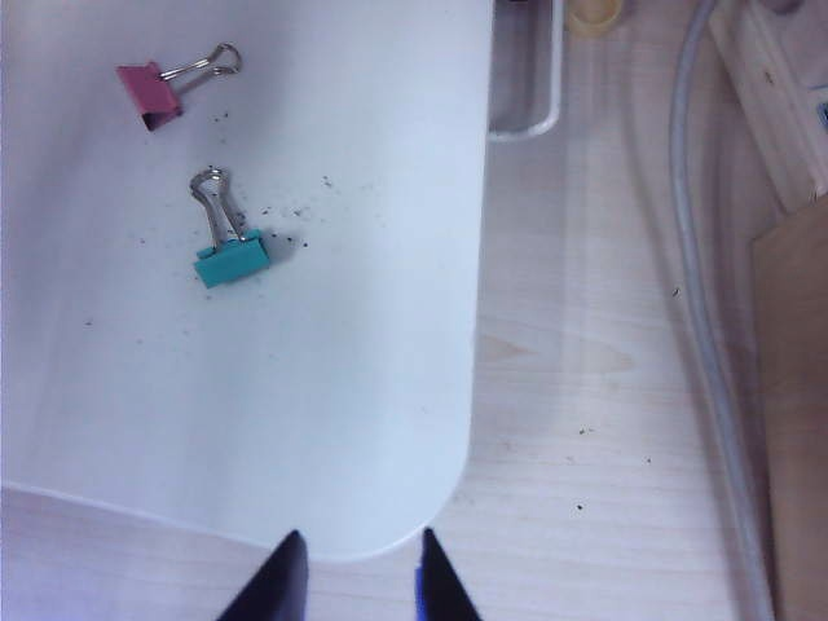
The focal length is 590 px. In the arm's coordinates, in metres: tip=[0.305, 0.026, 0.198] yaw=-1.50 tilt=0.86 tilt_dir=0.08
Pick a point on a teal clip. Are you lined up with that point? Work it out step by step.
Teal clip: pixel (230, 259)
Going straight down, the gripper lands at: (402, 517)
Offset right in the image ~ -0.067 m
Offset up in the image ~ 0.091 m
Image right, in the arm's axes = (cos(yaw), sin(yaw)) = (cos(-1.50), sin(-1.50)) = (0.071, -0.997)
Image up, in the arm's axes = (-sin(yaw), cos(yaw)) = (0.997, 0.071)
Move = offset right * image right + offset up * image up = -0.067 * (0.071, -0.997) + 0.091 * (0.997, 0.071) = (0.086, 0.073) m
Target = tip + move = (0.305, 0.026) + (0.086, 0.073) = (0.391, 0.099) m
Distance to move = sqrt(0.086**2 + 0.073**2) = 0.113 m
Lined up (within 0.02 m)? 0.113 >= 0.02, so no
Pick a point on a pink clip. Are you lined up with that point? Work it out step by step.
Pink clip: pixel (148, 84)
Going straight down, the gripper lands at: (402, 517)
Offset right in the image ~ -0.109 m
Offset up in the image ~ 0.166 m
Image right, in the arm's axes = (cos(yaw), sin(yaw)) = (cos(-1.50), sin(-1.50)) = (0.071, -0.997)
Image up, in the arm's axes = (-sin(yaw), cos(yaw)) = (0.997, 0.071)
Move = offset right * image right + offset up * image up = -0.109 * (0.071, -0.997) + 0.166 * (0.997, 0.071) = (0.158, 0.120) m
Target = tip + move = (0.305, 0.026) + (0.158, 0.120) = (0.463, 0.146) m
Distance to move = sqrt(0.158**2 + 0.120**2) = 0.198 m
Lined up (within 0.02 m)? 0.198 >= 0.02, so no
